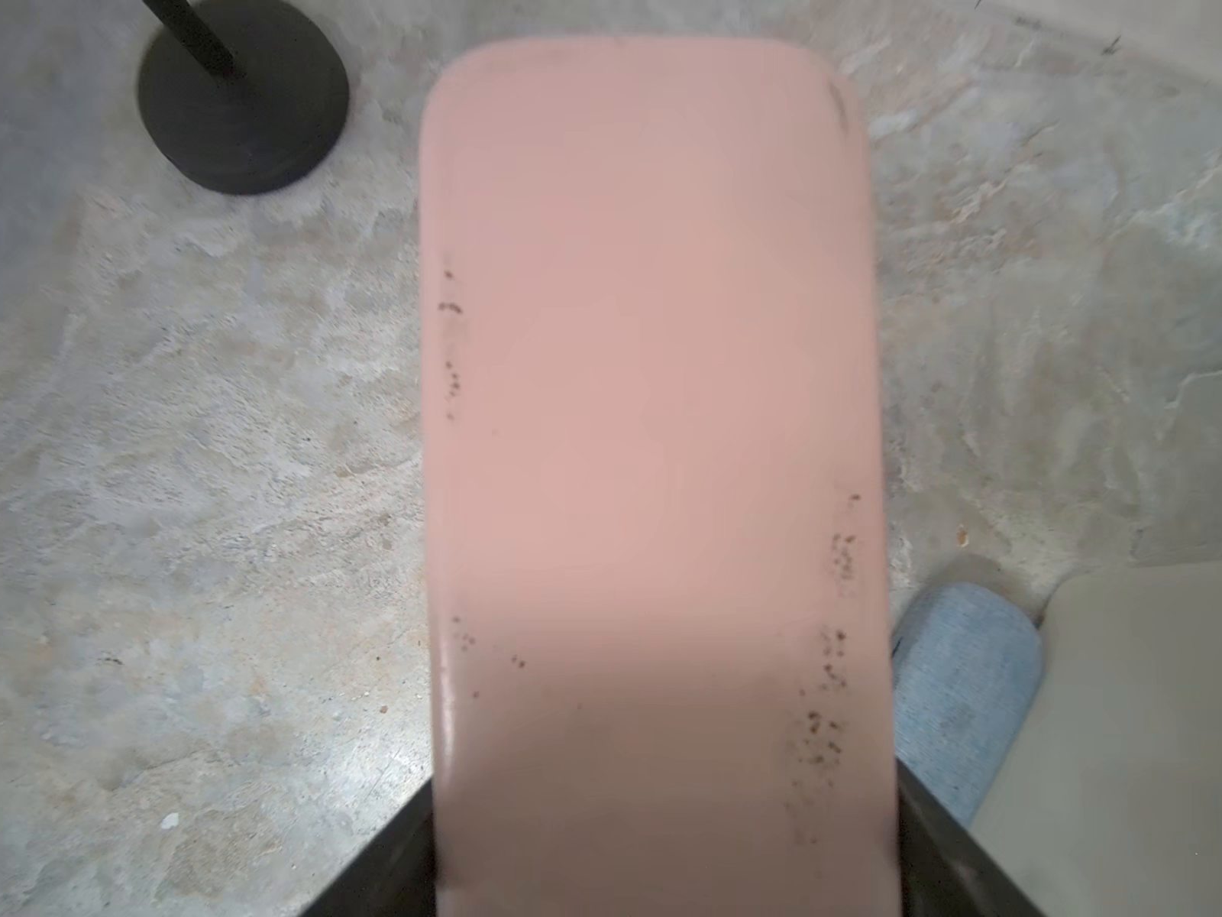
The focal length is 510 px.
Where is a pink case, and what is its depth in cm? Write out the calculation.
Location: (619, 341)
Opposite edges: (426, 487), (881, 472)
Size in the image = √((881 − 426)² + (487 − 472)²) = 455 px
True size ≈ 7.3 cm
Depth = focal length × true size / size in the image = 510 × 7.3 / 455 = 8.2 cm
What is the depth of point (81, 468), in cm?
29.0
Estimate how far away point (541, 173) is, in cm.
8.4
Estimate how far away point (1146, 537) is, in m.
0.29
